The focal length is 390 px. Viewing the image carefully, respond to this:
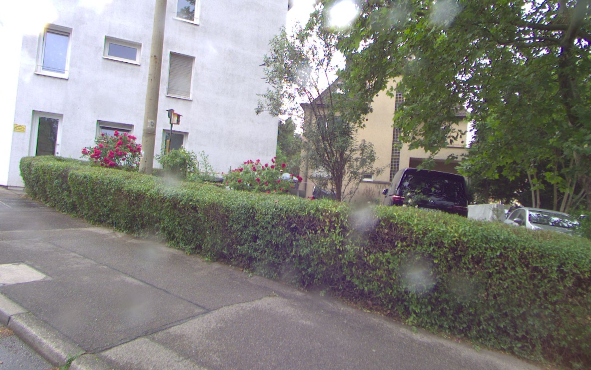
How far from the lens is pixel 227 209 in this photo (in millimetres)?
5399

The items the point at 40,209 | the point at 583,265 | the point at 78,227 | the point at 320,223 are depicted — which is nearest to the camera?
the point at 583,265

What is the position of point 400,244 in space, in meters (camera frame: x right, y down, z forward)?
(1.08, 0.59, 4.03)

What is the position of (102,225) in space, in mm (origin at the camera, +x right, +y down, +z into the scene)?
(-3819, 779, 7605)

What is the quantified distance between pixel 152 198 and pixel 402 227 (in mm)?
4110

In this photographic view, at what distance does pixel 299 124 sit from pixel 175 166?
3.04m

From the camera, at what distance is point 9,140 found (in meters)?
12.2

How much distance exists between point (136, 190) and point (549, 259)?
590 centimetres

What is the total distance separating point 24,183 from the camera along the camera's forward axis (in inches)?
474

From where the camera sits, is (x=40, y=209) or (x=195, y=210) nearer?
(x=195, y=210)

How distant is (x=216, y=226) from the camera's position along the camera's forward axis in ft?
18.1

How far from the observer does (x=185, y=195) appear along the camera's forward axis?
234 inches

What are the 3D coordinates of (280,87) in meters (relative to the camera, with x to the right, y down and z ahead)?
(-0.25, -1.61, 6.67)

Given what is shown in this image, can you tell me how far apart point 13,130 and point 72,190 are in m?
6.03

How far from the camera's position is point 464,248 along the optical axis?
3649 mm

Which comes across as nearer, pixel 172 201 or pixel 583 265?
pixel 583 265

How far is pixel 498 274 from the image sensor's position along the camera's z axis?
11.4 ft

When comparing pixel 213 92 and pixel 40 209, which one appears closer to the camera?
pixel 40 209

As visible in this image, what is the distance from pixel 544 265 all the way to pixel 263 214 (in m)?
3.05

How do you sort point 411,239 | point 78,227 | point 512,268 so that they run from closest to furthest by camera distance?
point 512,268
point 411,239
point 78,227

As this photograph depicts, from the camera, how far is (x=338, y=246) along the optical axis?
4.43 meters

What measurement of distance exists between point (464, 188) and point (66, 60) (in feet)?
41.9

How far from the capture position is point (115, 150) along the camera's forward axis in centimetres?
988
